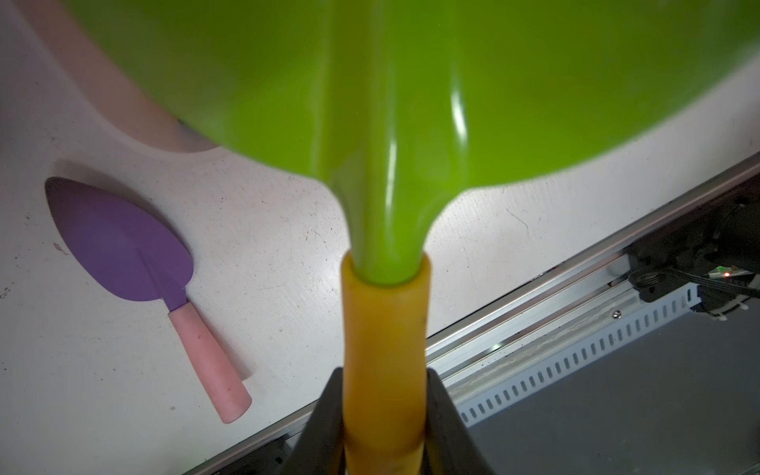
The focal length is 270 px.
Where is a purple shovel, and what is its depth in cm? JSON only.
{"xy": [125, 248], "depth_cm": 19.8}
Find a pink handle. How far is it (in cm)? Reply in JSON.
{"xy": [217, 375], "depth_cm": 22.1}
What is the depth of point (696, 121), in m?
0.235
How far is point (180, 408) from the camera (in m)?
0.262
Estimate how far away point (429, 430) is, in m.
0.072
